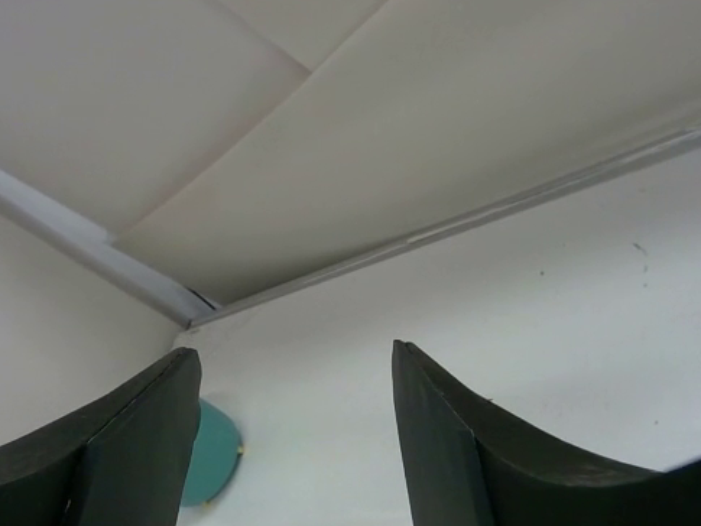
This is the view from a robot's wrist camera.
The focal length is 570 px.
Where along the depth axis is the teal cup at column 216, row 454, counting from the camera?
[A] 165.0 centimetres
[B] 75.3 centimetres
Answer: B
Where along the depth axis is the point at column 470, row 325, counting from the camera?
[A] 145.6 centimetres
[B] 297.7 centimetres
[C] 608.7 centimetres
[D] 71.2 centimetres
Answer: D
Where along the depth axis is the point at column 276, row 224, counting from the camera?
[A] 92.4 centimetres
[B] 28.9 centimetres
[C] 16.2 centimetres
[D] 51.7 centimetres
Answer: A
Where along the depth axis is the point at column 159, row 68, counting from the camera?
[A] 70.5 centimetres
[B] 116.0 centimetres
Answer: A
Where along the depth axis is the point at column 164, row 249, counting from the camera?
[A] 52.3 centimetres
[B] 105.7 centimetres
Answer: B
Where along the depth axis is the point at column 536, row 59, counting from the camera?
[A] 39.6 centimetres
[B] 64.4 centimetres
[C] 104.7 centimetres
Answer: B
